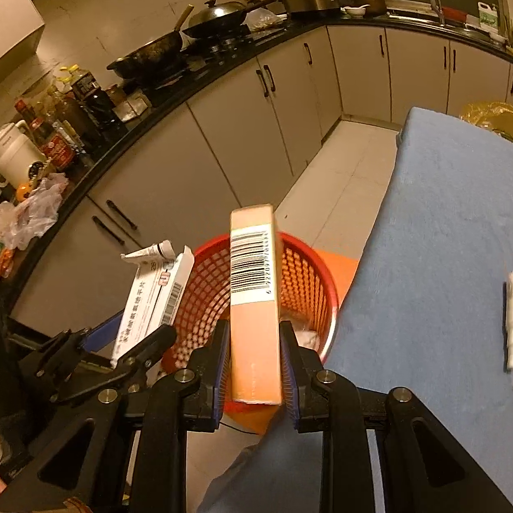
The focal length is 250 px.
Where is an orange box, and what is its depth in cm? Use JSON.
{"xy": [254, 240], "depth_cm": 13.1}
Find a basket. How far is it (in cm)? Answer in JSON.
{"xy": [309, 294], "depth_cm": 29.0}
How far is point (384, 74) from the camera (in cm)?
103.2
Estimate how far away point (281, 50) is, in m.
0.808
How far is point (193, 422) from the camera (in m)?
0.063
